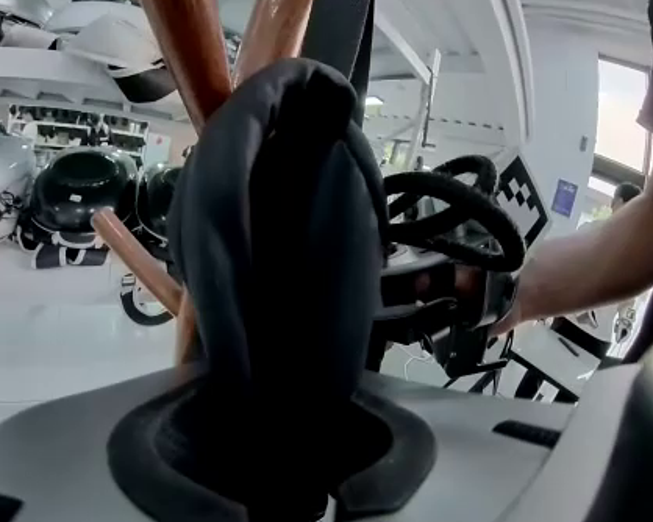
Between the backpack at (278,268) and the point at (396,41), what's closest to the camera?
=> the backpack at (278,268)
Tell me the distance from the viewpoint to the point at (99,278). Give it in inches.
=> 14.6 in
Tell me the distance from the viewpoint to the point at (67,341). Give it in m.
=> 0.266 m
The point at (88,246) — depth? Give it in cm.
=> 36.4 cm
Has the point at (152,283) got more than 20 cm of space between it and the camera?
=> no
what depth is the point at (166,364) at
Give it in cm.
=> 35.3 cm
